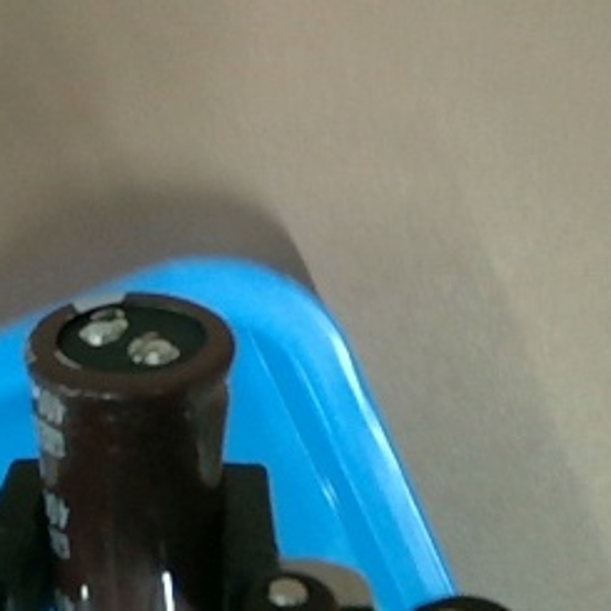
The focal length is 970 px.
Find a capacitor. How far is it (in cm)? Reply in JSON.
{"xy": [130, 509], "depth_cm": 12.8}
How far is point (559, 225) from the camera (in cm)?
25.4
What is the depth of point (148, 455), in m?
0.13
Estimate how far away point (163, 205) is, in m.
0.26
